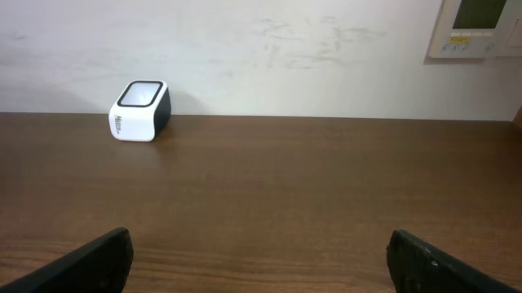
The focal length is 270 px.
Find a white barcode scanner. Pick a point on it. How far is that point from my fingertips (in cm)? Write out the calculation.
Where the fingertips would meet: at (258, 242), depth ~ 9.5 cm
White barcode scanner: at (140, 110), depth ~ 49.6 cm
Ahead = object depth - fingertip depth = 49.6 - 9.5 = 40.1 cm
Right of the fingertips ~ -22.2 cm
Down from the fingertips ~ -10.1 cm
Total distance = sqrt(ahead**2 + right**2 + down**2) = sqrt(40.1**2 + (-22.2)**2 + (-10.1)**2) = 46.9 cm
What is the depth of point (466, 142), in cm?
52.1
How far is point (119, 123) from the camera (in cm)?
50.1
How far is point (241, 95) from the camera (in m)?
0.613
